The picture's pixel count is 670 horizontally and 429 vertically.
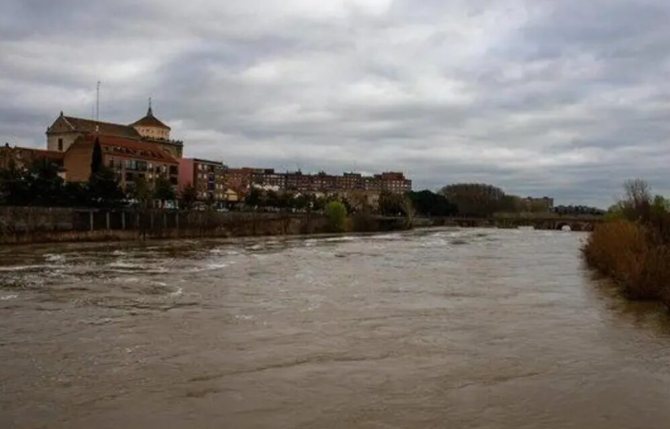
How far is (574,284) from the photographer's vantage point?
28.7 m

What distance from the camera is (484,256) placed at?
47.2 metres

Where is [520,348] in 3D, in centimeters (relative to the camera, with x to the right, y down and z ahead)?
(407, 293, 1502)

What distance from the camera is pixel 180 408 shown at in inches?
407

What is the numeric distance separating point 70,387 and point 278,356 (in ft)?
13.6

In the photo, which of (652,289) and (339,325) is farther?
(652,289)

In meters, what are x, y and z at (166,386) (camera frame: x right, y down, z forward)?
(-2.84, 2.91, 11.57)

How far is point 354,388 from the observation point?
1155 cm

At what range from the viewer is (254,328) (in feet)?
56.7

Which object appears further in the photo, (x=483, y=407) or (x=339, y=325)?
(x=339, y=325)

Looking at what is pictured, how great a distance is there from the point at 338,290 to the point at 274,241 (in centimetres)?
4614

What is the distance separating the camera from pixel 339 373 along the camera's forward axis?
41.2 feet

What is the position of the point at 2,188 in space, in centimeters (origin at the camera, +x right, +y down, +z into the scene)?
(-3232, -254, 6650)

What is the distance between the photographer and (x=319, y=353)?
14.4 meters

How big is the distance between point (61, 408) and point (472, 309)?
529 inches

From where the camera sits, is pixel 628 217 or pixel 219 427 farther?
pixel 628 217

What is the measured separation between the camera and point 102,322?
18016 millimetres

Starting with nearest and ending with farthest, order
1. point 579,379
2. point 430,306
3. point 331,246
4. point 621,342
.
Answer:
point 579,379 → point 621,342 → point 430,306 → point 331,246

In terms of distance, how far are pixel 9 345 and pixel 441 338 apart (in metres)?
9.65

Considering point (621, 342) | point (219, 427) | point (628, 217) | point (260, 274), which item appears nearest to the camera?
point (219, 427)

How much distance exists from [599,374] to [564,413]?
9.47 ft

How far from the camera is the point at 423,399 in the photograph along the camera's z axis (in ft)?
35.9

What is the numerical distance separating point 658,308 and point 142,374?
51.4 feet
